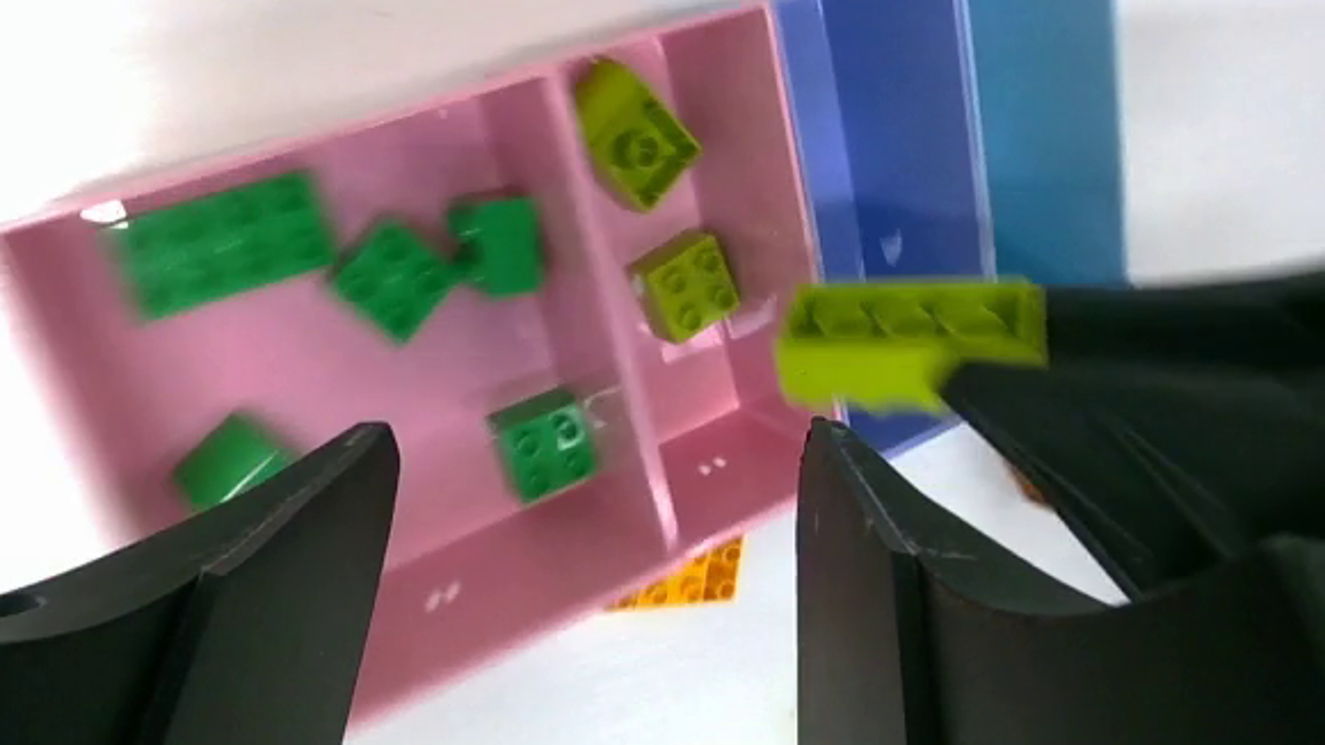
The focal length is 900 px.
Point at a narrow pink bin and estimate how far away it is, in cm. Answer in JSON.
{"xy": [693, 423], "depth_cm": 37.7}
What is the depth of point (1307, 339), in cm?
21.2
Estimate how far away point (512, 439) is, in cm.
32.4
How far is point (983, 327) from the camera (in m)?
0.23
